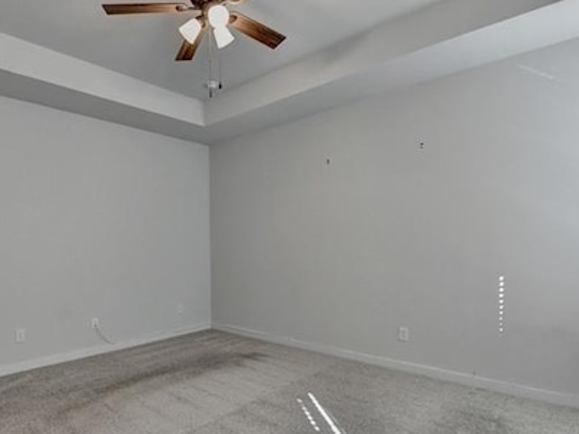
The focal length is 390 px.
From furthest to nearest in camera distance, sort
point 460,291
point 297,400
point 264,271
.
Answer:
point 264,271 → point 460,291 → point 297,400

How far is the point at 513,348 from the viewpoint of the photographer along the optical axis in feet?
11.0

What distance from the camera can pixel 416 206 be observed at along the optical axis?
12.7ft

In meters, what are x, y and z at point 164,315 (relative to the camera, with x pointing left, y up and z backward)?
(1.62, -1.27, -4.74)

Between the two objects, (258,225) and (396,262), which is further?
(258,225)

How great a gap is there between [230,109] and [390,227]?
2.14 metres

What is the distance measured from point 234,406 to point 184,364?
113 cm

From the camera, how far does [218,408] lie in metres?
2.72

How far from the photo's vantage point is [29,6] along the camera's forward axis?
2.64 metres

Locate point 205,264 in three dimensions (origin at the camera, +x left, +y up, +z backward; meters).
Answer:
(1.21, -0.68, -5.39)

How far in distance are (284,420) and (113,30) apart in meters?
3.20

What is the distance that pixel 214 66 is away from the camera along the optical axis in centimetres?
377

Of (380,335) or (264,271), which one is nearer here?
(380,335)

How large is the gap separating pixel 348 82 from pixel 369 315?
88.4 inches

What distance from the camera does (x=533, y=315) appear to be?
3.29 m

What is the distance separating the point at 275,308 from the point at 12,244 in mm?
2952

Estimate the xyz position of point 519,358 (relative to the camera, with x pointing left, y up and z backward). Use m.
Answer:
(-1.77, -1.13, -3.32)

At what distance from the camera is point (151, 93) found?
4069mm

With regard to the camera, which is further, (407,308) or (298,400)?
(407,308)

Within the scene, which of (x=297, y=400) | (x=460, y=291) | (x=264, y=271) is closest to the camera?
(x=297, y=400)

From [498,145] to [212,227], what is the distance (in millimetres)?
3465

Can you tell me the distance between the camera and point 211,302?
540 centimetres

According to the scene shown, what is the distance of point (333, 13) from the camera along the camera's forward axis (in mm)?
3131
